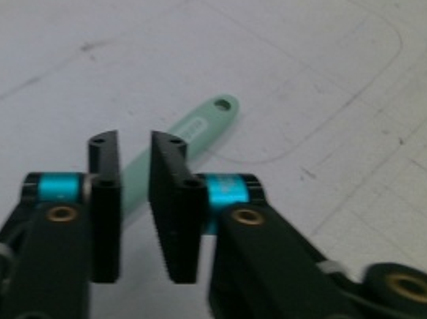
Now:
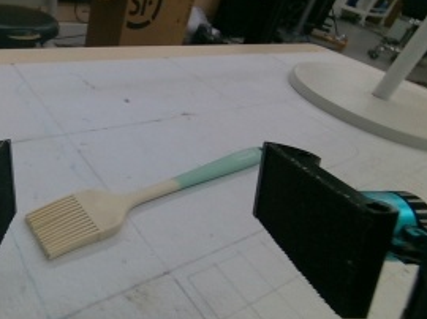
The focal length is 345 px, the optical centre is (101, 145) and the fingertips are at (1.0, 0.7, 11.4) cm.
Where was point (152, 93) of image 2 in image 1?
[33, 15]
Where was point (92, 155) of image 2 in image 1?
out of view
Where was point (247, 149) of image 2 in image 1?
[198, 109]
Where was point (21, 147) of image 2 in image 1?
out of view
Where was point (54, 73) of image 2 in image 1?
out of view
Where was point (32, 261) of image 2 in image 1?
out of view
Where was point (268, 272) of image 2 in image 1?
out of view
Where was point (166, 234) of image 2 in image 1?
out of view
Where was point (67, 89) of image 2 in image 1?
out of view
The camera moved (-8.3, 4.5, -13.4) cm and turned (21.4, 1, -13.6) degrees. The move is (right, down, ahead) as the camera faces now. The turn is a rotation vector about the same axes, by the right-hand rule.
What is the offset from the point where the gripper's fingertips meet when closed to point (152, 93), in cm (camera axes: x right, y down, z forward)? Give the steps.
In image 1: (33, 15)
Lens distortion: small
Corrected for the turn = (33, 15) rotated by (-21.4, -1, 13.6) degrees = (47, 136)
Shift in x = 47 − 152 = -105 px
Pixels from centre = 47 − 101 = -54 px
Depth = (focal length × move right − pixels from centre × move ahead) / shift = (345 × (-8.3) − (-54) × (-13.4)) / (-105) = (-2863.5 − 723.6) / (-105) = -3587.1 / (-105) = 34.2 cm
Right of the camera = (x − centre x) × depth / focal length = (152 − 101) × 34.2 / 345 = 5.1 cm
Down from the camera = (y − centre y) × depth / focal length = (93 − 145) × 34.2 / 345 = -5.2 cm
Offset = (right, down, depth) − fingertips = (5.1, -5.2, 34.2) − (1.0, 0.7, 11.4) = (4.1, -5.9, 22.8) cm
Between the fingers? no
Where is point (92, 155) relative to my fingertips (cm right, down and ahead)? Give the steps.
In image 1: out of view, so can't triangulate
Depth ≈ 24.1 cm
Right of the camera = (x − centre x) × depth / focal length = (92 − 101) × 24.1 / 345 = -0.6 cm
Down from the camera = (y − centre y) × depth / focal length = (155 − 145) × 24.1 / 345 = 0.7 cm
Offset = (right, down, depth) − fingertips = (-0.6, 0.7, 24.1) − (1.0, 0.7, 11.4) = (-1.6, 0.0, 12.7) cm
Between the fingers? no
